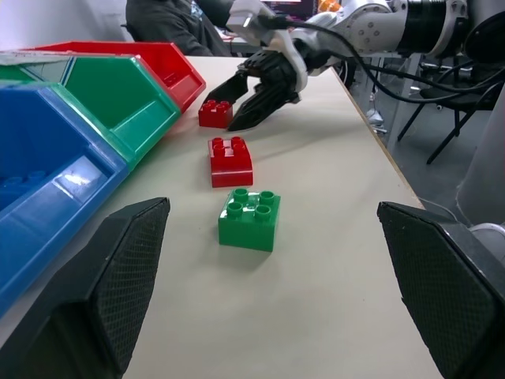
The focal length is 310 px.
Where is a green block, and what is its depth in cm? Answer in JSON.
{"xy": [249, 213], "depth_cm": 18.1}
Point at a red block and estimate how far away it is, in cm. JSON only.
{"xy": [229, 154], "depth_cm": 25.4}
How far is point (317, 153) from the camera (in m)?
0.298
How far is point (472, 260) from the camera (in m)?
0.063
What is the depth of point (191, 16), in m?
1.063
